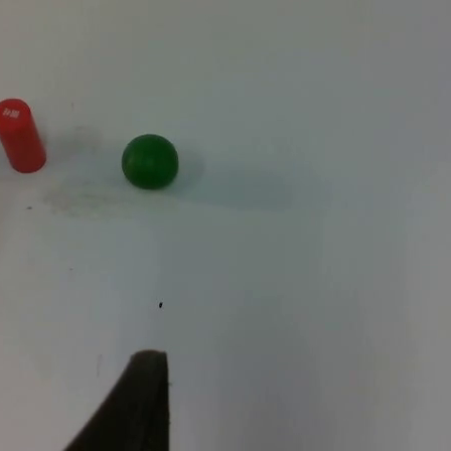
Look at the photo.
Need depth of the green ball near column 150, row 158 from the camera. Its depth is about 459 mm.
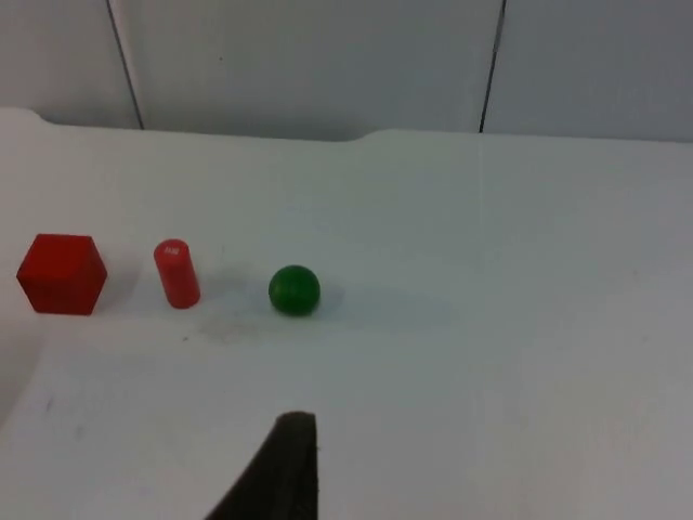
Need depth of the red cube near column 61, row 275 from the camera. Its depth is about 539 mm.
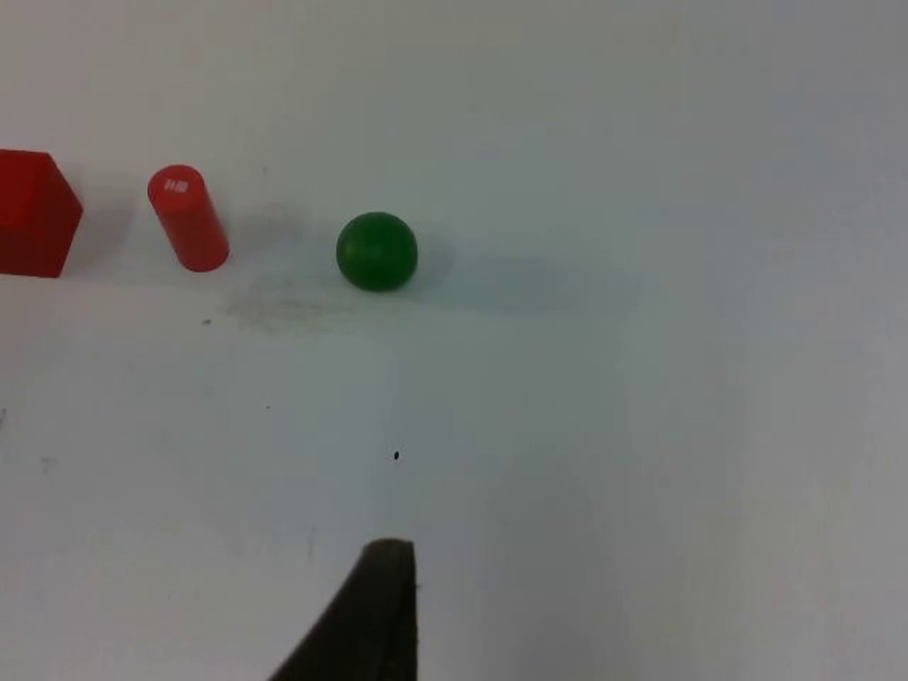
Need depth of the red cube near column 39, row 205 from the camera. Its depth is about 455 mm.
